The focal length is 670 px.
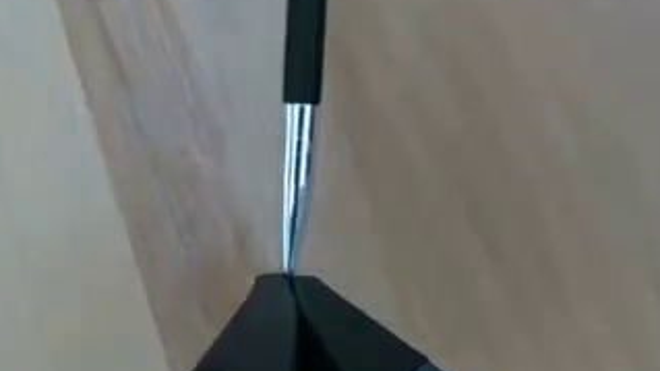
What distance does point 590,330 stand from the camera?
0.420 ft

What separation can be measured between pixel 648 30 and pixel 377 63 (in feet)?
0.155

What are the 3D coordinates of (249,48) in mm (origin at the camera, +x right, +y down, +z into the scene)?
(-16, -26, 128)

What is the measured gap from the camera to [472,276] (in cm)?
12.8

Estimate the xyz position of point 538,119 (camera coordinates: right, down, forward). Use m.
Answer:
(0.037, -0.012, 0.128)

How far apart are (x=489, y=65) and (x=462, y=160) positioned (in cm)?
1.8

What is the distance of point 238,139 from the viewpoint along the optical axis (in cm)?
12.8

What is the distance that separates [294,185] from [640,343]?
67mm

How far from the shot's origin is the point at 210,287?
0.128m

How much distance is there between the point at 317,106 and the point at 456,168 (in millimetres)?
28

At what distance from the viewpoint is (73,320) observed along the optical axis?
0.128 meters

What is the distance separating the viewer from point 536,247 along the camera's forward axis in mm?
128

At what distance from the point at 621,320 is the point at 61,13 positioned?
0.394 feet

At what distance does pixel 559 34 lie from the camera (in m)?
0.129

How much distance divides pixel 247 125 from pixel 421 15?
0.125 feet

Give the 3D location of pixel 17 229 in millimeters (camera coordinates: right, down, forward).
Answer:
(-63, 9, 128)

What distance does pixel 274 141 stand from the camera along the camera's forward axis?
5.05 inches

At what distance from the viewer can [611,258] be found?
0.128 metres
